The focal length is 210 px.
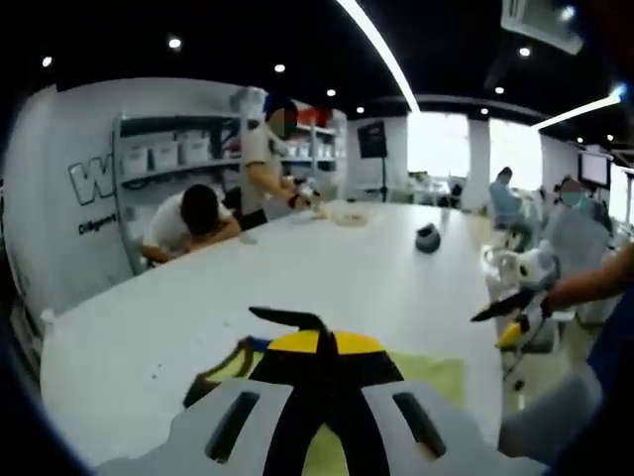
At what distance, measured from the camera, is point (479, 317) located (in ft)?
1.017

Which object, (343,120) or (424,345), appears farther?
(343,120)

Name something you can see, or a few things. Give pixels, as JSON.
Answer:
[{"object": "ceiling", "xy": [198, 30]}, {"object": "long bright light strip", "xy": [381, 50]}, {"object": "windows", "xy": [520, 154]}]

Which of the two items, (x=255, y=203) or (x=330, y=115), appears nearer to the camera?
(x=255, y=203)

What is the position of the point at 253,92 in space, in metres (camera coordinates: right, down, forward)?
(-0.907, -1.916, 2.170)

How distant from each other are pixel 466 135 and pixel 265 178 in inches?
204.12

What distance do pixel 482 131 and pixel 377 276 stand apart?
18.189 ft

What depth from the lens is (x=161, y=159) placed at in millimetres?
1477

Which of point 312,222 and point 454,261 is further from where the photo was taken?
point 312,222

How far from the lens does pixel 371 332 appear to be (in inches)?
16.42

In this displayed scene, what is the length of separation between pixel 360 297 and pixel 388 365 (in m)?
0.499

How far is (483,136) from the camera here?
359.8 centimetres

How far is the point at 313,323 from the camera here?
0.125 metres

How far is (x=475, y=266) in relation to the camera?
25.13 inches

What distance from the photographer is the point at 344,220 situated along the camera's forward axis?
1.270 m

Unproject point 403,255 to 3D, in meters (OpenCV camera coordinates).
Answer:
(0.318, 0.063, 0.783)

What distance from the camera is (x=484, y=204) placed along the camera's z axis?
409.7 centimetres

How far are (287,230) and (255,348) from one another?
2.768 ft
